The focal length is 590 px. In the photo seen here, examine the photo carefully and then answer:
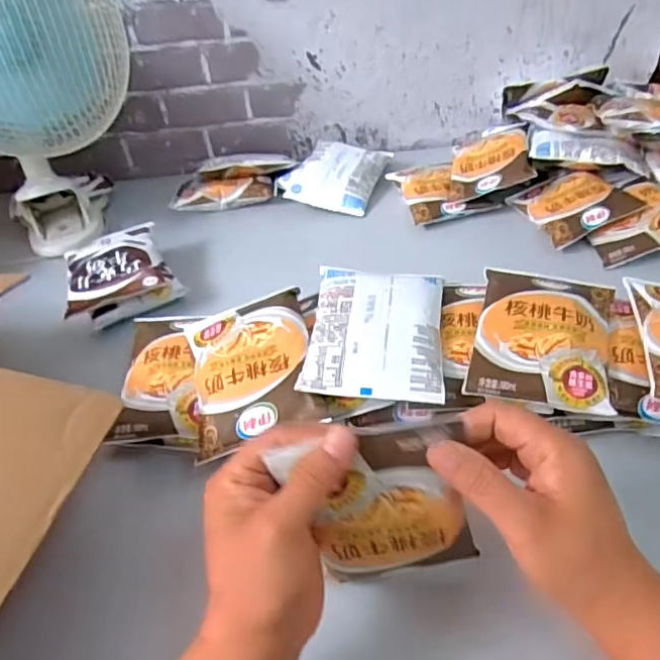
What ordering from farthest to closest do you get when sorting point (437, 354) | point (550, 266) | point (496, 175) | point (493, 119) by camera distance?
point (493, 119) > point (496, 175) > point (550, 266) > point (437, 354)

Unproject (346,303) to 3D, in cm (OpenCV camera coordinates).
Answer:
(1.5, -1.6, 44.9)

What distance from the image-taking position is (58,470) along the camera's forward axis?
1.160 ft

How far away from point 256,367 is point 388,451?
17.0cm

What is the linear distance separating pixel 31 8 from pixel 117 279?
259 mm

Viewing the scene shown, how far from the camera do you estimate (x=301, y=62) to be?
31.82 inches

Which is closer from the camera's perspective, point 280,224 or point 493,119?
point 280,224

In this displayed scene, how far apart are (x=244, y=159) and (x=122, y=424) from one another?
1.487ft

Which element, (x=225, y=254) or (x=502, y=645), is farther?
(x=225, y=254)

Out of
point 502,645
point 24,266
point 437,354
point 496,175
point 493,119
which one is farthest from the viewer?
point 493,119

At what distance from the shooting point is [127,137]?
2.869ft

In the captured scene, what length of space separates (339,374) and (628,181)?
0.453 meters

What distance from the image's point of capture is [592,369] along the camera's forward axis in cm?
38.8

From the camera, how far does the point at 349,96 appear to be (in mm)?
835

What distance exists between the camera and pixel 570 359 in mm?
392

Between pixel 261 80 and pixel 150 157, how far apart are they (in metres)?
0.192

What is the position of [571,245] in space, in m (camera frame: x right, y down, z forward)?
(0.251, -0.082, 0.607)

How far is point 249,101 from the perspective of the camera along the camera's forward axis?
33.22 inches

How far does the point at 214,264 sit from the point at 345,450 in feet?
1.426

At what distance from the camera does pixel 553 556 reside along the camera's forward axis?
0.813ft

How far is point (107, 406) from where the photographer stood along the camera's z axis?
1.321ft

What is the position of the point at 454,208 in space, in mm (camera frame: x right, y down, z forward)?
(145, -132, 688)

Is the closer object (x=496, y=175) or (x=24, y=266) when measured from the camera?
(x=496, y=175)
